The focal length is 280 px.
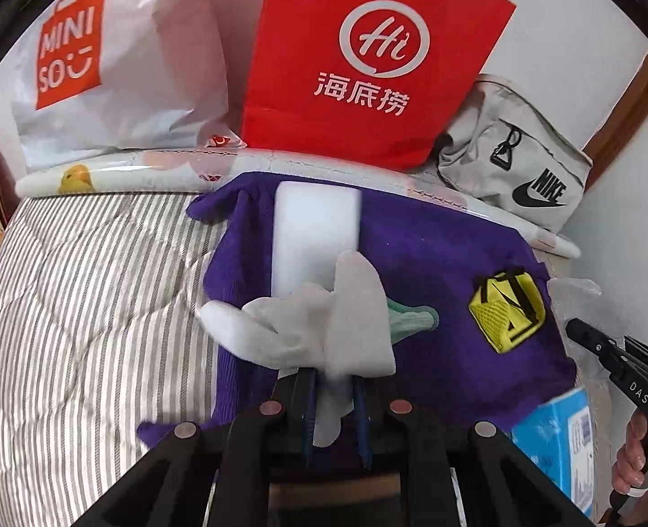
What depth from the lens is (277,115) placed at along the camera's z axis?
25.6cm

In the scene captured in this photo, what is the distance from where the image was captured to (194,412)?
0.455ft

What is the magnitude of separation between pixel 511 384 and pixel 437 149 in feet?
1.032

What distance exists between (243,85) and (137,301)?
23.5 cm

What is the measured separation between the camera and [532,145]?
0.275 metres

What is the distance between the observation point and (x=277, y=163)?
22.2cm

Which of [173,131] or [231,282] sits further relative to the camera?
[173,131]

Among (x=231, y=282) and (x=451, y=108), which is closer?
(x=231, y=282)

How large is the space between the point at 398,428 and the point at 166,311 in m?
0.167

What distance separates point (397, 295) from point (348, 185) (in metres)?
0.102

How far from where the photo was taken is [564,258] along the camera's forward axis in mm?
407

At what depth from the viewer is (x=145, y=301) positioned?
0.551 ft

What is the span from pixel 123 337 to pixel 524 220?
1.598 ft

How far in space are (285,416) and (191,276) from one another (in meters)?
0.150

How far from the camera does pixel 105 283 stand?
0.535 ft

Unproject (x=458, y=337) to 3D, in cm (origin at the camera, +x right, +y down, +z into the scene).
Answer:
(11.7, 6.3, 21.5)

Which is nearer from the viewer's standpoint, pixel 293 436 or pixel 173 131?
pixel 293 436

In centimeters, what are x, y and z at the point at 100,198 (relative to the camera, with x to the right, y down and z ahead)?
(-21.3, -6.6, 19.7)

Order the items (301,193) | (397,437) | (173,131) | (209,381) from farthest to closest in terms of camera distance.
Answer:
(173,131) → (301,193) → (209,381) → (397,437)

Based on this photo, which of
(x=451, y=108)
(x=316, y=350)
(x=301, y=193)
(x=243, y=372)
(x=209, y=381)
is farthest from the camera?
(x=451, y=108)

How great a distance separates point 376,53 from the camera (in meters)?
0.201

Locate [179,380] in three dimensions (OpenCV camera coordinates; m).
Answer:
(-0.093, 0.072, 0.147)

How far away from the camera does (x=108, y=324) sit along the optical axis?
14.9 cm
